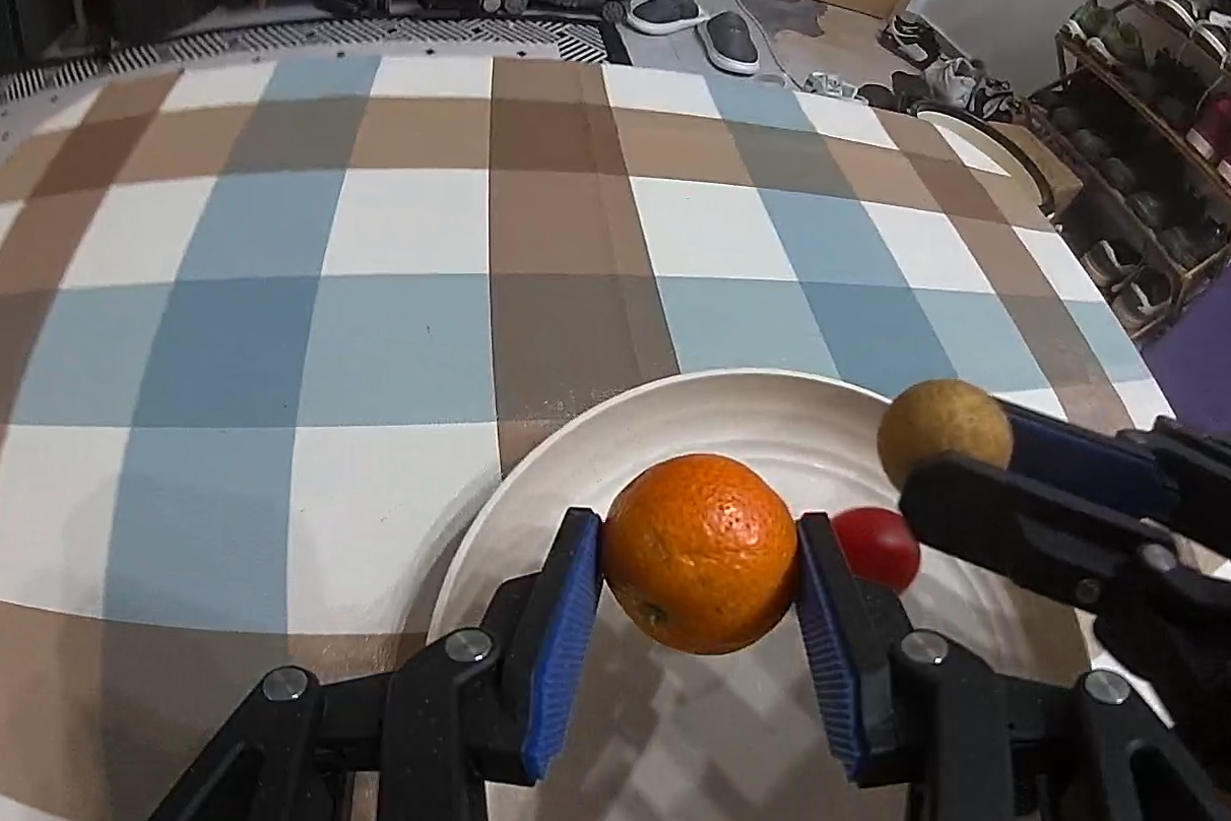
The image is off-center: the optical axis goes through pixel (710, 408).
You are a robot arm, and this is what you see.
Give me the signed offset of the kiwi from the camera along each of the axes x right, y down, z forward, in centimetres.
(4.6, 1.0, 11.4)

